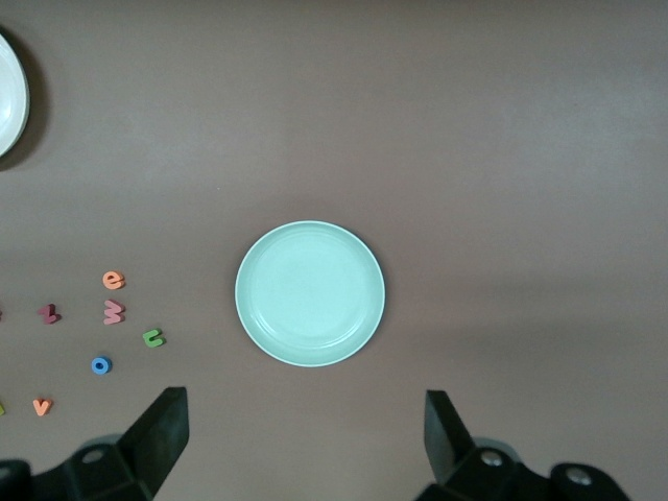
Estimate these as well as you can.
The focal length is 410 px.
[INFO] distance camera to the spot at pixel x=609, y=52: 50.8 cm
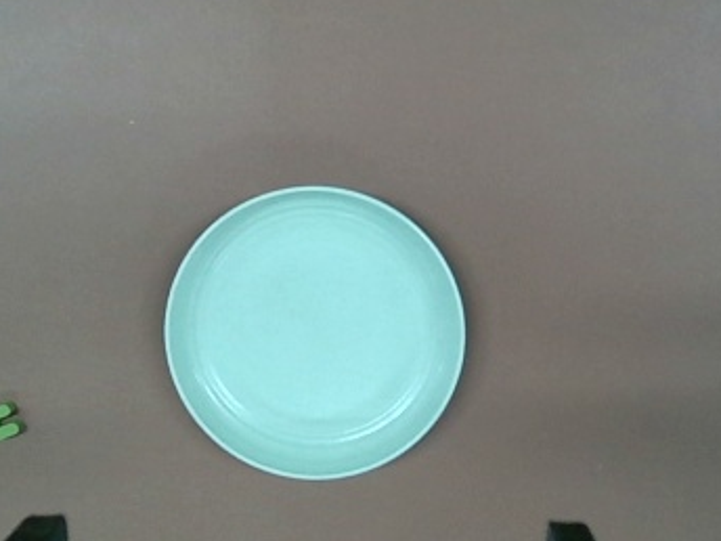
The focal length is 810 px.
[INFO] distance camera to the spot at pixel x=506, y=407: 56.7 cm
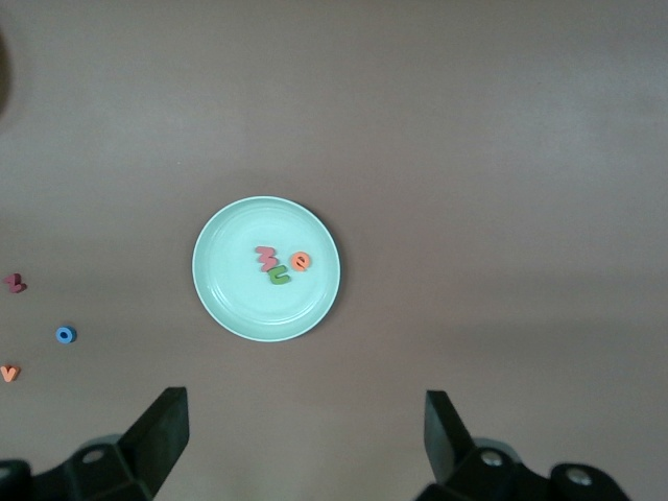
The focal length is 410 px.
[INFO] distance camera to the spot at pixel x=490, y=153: 52.2 cm
